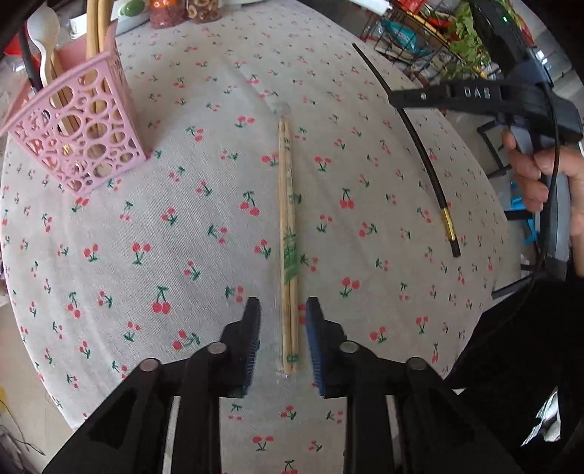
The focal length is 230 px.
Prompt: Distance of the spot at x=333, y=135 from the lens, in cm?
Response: 19.1 cm.

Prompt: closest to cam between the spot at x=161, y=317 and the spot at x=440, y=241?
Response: The spot at x=161, y=317.

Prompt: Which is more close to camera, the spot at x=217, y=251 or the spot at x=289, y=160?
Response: The spot at x=217, y=251.

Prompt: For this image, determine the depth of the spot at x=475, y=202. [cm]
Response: 22.3 cm.

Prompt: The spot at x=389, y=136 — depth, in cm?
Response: 21.3 cm.

